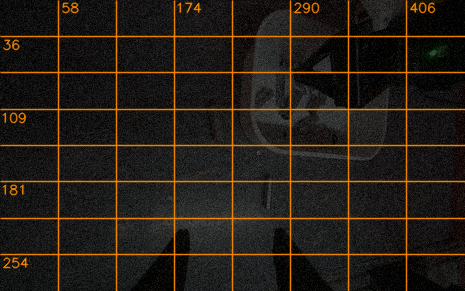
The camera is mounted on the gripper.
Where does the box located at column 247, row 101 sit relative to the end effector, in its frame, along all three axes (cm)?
2.0 centimeters right / 4.2 centimeters up / 13.6 centimeters forward
